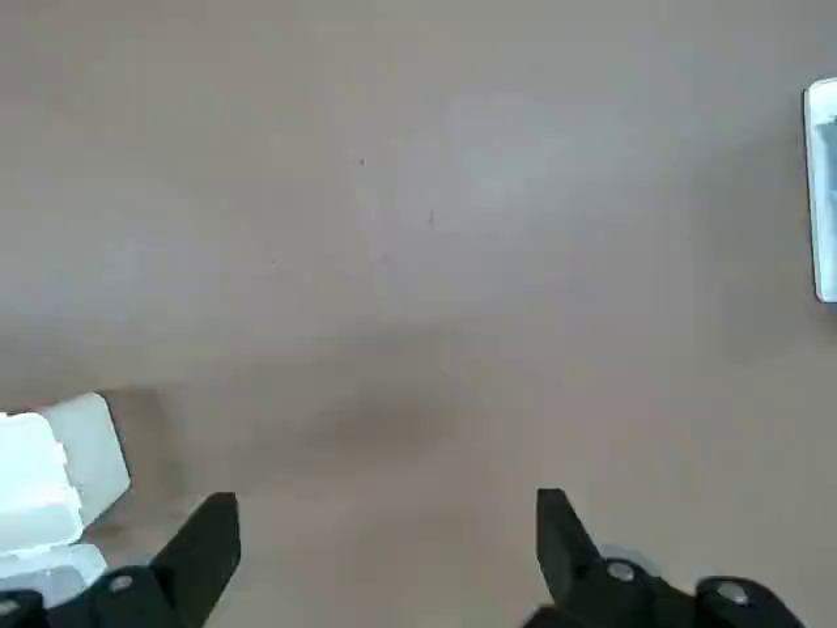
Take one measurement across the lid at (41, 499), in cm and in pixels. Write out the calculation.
Actual size ≈ 13.5 cm
Endpoints: (41, 416), (41, 551)
Apparent size = 551 − 416 = 135 px
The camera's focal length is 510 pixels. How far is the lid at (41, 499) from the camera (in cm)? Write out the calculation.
Distance = focal length × actual size / apparent size = 510 × 13.5 / 135 = 51.0 cm
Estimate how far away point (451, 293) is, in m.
0.59
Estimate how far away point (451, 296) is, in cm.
58.8
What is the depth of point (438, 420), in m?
0.61
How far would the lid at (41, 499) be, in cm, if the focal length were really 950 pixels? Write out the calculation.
Distance = focal length × actual size / apparent size = 950 × 13.5 / 135 = 95.0 cm
